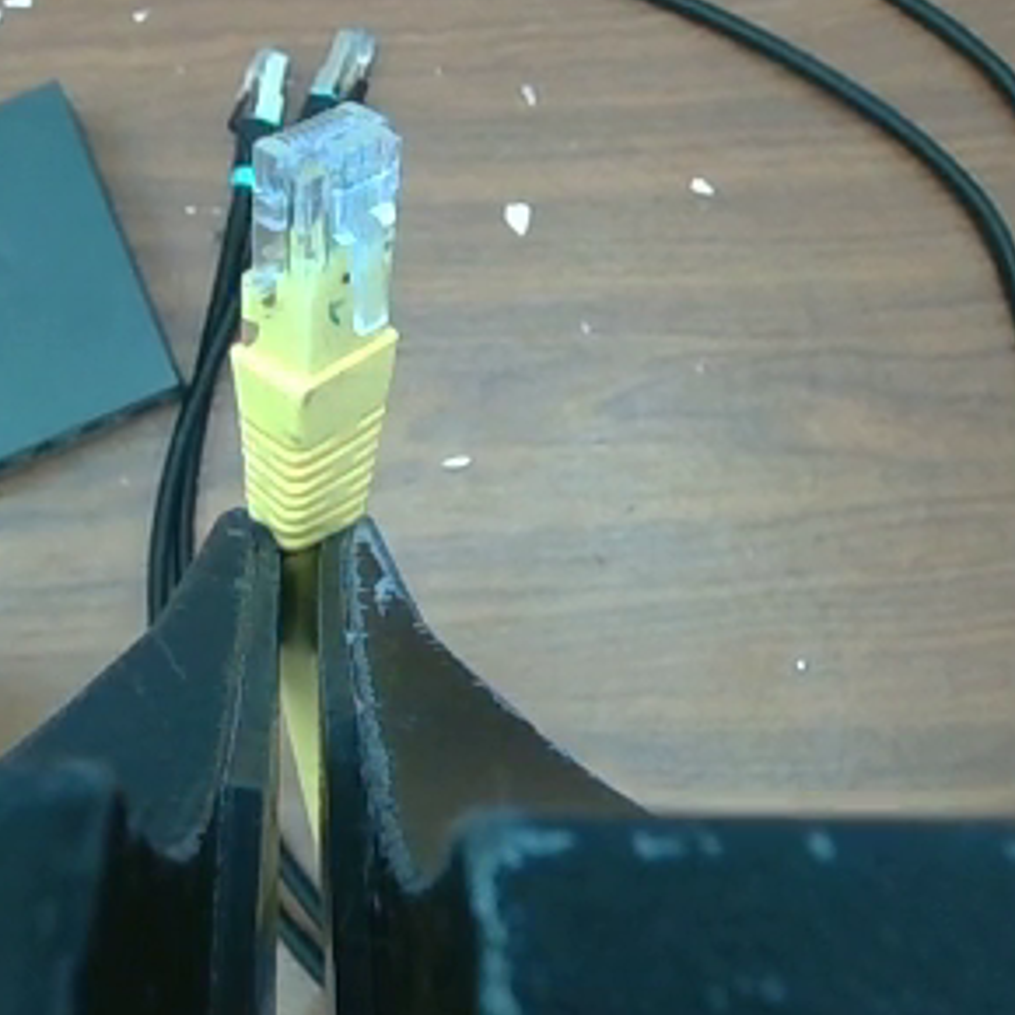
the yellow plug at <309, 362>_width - 1.4 centimeters.
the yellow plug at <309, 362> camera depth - 11.8 centimeters.
